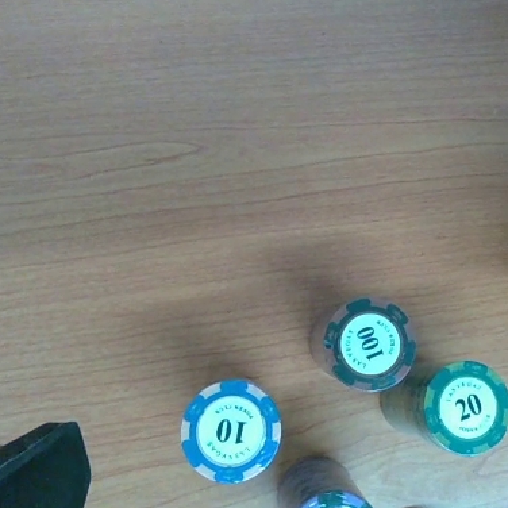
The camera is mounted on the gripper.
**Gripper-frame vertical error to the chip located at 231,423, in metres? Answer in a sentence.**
The gripper's vertical error to the chip located at 231,423, expressed in its own frame, is 0.075 metres down.

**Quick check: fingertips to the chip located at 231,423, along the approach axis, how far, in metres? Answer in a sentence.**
Along the tool axis, the chip located at 231,423 sits beyond the tool tip by 0.092 metres.

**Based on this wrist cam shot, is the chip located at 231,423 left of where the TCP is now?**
Yes.

